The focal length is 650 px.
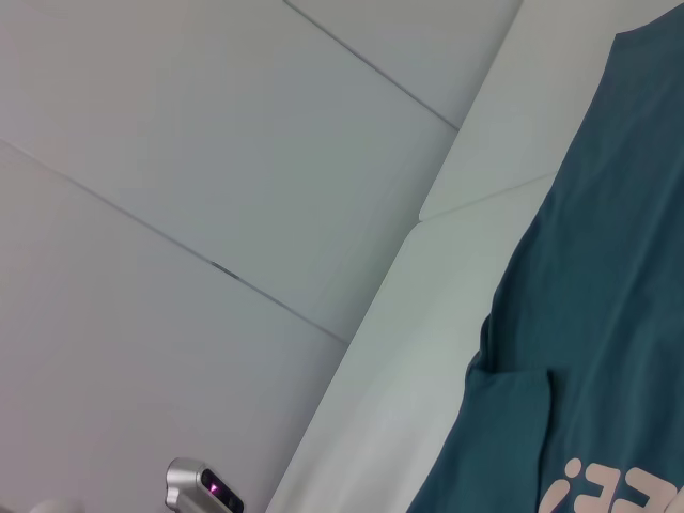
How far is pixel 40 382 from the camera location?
0.835 meters

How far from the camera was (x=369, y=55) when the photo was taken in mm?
1035

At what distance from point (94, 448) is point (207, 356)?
0.601 ft

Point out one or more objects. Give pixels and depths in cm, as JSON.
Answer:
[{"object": "shirt", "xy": [599, 353], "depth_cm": 45.7}]

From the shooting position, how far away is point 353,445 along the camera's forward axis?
73.9 centimetres

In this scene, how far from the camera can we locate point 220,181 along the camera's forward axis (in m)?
0.946

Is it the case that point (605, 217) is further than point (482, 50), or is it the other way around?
point (482, 50)

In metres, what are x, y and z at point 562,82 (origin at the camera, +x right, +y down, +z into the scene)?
(0.259, -0.214, 0.789)

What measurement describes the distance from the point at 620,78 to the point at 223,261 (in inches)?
22.35

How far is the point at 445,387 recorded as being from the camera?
0.629 meters

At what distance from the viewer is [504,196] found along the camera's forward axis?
2.476 ft

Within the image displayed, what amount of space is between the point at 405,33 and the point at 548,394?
0.746 meters

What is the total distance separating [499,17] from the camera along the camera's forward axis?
1123 mm

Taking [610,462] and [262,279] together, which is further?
[262,279]

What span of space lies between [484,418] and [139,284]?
0.552m

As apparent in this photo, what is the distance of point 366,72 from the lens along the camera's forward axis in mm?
1031

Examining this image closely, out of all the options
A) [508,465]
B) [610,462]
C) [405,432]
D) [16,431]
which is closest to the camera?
[610,462]

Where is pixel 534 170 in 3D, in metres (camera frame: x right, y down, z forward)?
(0.207, -0.099, 0.722)
